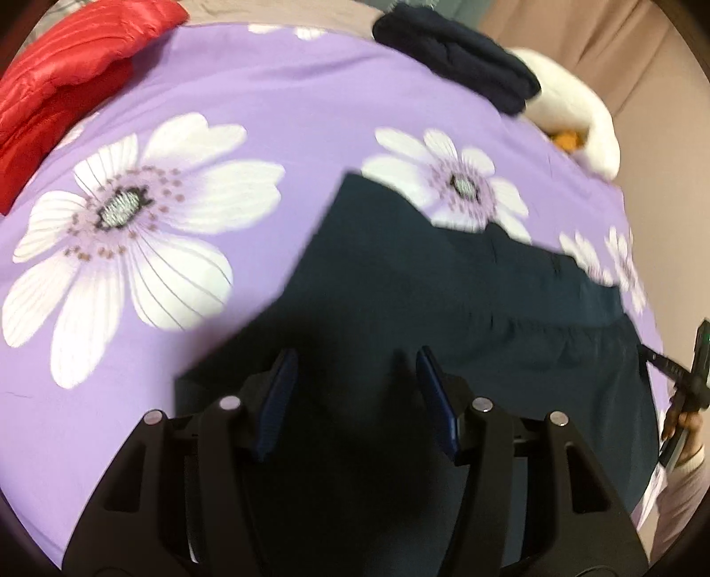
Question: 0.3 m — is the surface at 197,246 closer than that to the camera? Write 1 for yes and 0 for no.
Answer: 1

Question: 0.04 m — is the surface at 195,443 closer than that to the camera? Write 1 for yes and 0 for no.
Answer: 0

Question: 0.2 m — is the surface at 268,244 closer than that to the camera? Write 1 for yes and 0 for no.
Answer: 1

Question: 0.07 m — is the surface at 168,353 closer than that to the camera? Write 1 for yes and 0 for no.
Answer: 0

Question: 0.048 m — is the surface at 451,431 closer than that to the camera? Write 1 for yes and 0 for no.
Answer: 0

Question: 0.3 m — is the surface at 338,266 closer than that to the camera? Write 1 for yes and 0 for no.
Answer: 1

